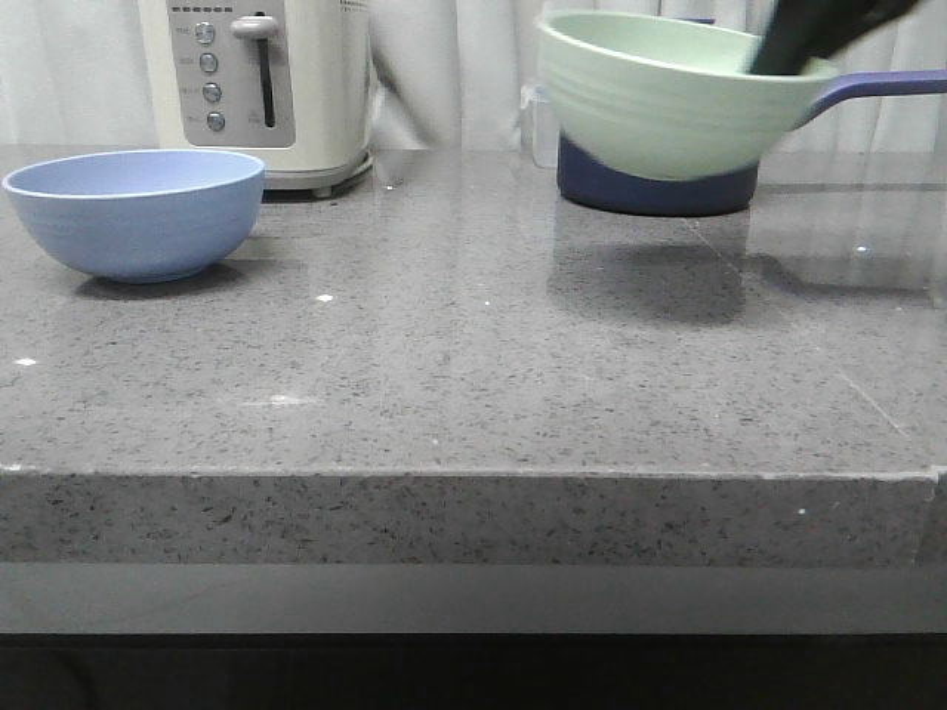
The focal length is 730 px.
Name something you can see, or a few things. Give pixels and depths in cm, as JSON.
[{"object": "cream white toaster", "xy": [283, 86], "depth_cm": 54.4}, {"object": "white curtain", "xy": [74, 73], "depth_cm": 79.9}]
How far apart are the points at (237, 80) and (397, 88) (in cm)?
34.4
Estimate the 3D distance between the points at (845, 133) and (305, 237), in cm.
64.8
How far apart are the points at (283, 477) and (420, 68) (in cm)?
69.4
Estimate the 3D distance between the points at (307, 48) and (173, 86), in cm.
10.5
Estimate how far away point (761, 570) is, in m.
0.284
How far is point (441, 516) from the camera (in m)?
0.250
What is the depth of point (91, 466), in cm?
24.4
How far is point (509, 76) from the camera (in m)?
0.807
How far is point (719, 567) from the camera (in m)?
0.284
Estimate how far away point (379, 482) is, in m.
0.245
